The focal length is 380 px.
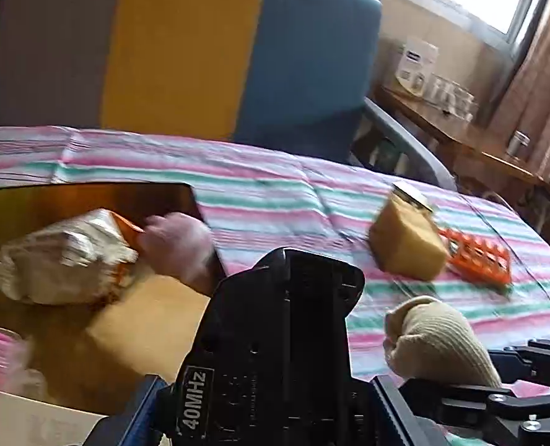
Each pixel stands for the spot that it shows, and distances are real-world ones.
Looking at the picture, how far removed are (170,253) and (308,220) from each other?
21.1cm

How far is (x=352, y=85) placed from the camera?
1.054 m

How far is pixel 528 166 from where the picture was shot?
1.195 m

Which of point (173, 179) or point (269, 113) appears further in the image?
point (269, 113)

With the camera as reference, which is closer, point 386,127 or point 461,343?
point 461,343

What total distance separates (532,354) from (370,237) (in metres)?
0.258

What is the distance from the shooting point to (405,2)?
4.056 feet

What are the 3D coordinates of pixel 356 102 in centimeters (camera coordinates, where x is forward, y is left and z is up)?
(108.0, -24.0, 36.2)

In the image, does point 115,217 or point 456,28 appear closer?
point 115,217

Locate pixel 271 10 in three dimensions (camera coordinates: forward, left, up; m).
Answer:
(0.920, 0.006, 0.581)

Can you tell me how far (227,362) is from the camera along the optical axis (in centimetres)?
9.9

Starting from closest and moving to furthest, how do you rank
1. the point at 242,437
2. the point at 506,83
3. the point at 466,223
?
the point at 242,437 → the point at 466,223 → the point at 506,83

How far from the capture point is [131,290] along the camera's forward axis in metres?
0.193

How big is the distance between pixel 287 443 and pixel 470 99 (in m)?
1.669

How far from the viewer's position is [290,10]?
3.059 ft

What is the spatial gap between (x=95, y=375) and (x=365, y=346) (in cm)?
21.1

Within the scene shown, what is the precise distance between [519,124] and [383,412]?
177.7 centimetres

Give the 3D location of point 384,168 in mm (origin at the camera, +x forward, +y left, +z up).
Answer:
(1426, -423, 218)

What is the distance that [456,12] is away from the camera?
4.219 feet

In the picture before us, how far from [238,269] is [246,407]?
0.240 metres

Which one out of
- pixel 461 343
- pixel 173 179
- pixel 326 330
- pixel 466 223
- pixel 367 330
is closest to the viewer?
pixel 326 330

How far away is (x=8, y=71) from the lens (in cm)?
79.7

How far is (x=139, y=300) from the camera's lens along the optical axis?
18.6cm
